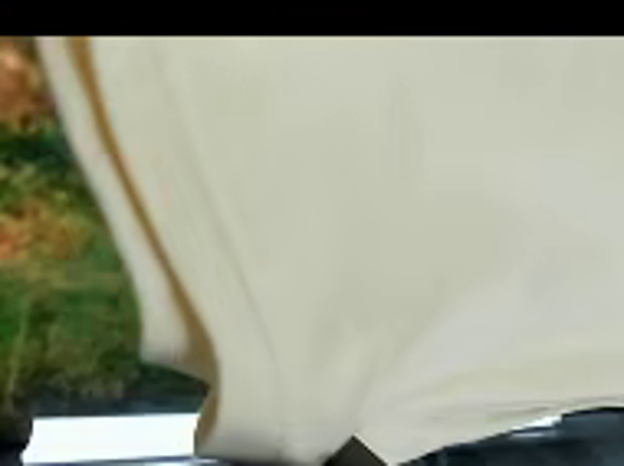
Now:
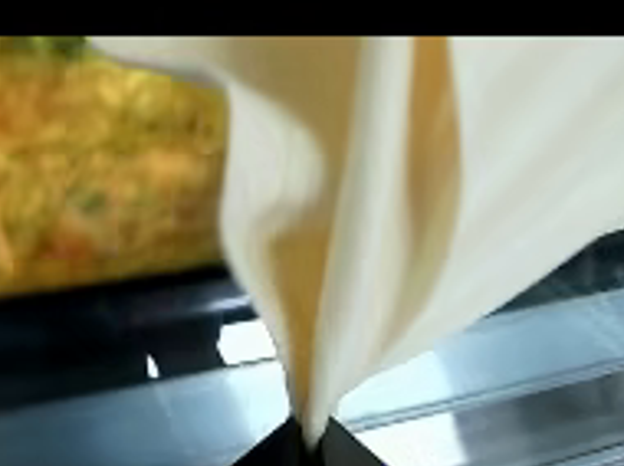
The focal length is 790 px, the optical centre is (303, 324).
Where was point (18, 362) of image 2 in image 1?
out of view
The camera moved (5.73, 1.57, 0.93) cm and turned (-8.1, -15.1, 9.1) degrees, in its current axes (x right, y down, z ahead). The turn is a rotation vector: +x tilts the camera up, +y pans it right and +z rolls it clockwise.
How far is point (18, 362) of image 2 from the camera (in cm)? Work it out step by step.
Same point in image 1: out of view, so can't triangulate
Depth by eye ≈ 21.7 cm
